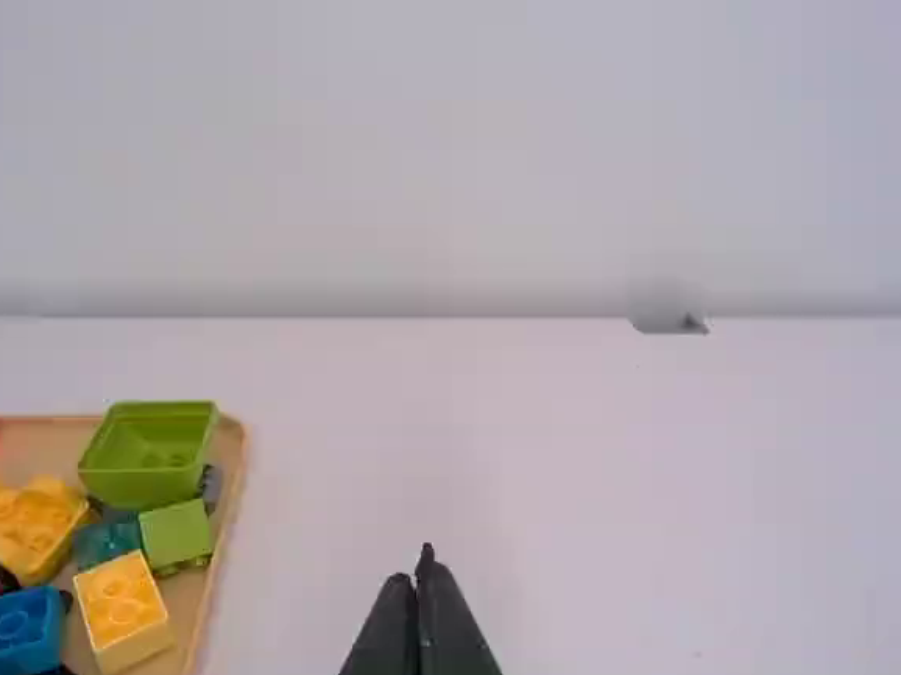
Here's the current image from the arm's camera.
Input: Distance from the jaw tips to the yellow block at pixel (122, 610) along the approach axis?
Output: Around 0.132 m forward.
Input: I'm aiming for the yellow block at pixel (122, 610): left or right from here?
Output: Going by the photo, left.
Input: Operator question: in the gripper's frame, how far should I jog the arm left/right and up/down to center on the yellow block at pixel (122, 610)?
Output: Move the gripper 0.135 m left and 0.143 m down.
